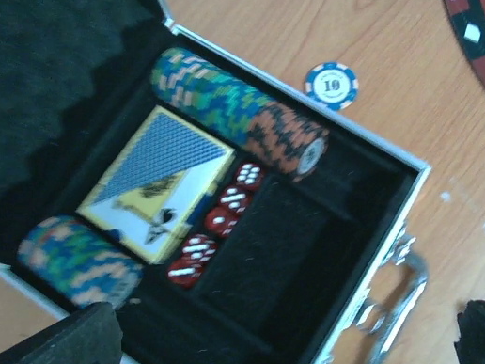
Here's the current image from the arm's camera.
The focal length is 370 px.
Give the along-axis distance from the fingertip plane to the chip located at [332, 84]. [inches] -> about 8.7 in
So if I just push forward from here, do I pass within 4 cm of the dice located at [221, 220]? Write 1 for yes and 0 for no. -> 0
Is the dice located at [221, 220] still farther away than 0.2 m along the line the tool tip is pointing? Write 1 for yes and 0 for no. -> 0
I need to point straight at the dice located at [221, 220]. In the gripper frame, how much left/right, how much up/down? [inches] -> left 1.7 in and down 2.0 in
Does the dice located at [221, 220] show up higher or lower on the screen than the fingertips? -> higher
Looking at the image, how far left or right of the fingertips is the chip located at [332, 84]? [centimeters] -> right 3.5 cm
